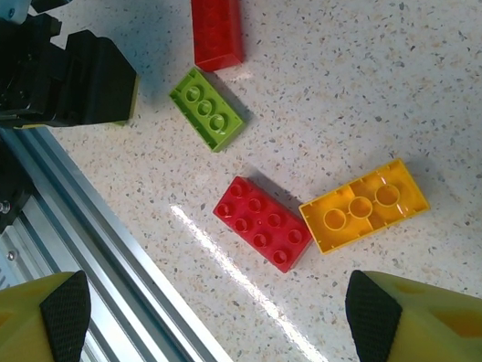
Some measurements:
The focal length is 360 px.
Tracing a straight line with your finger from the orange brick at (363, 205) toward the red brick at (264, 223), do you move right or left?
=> left
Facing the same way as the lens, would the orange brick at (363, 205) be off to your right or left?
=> right
